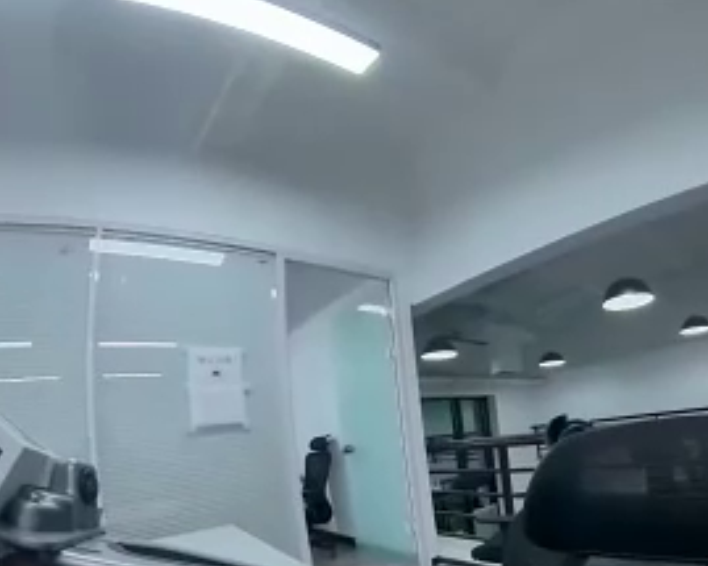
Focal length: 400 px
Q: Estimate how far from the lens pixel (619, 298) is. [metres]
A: 3.26 m
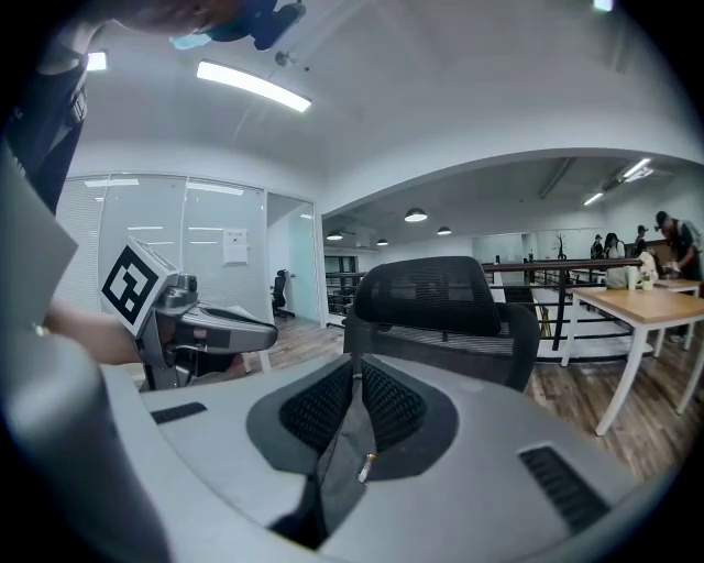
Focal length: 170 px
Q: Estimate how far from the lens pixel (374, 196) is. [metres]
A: 2.41 m
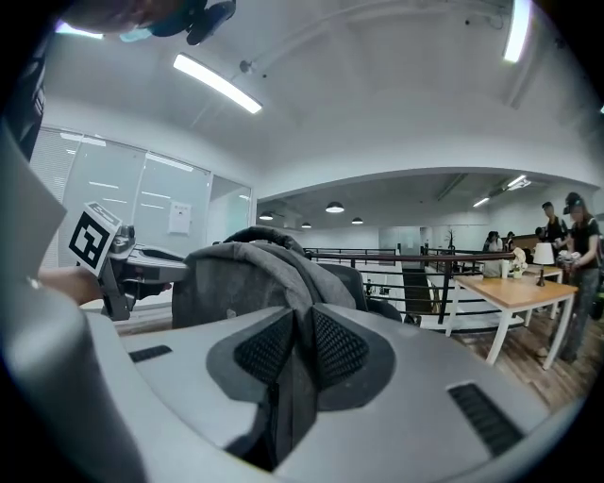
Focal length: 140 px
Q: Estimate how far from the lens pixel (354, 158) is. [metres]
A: 2.01 m
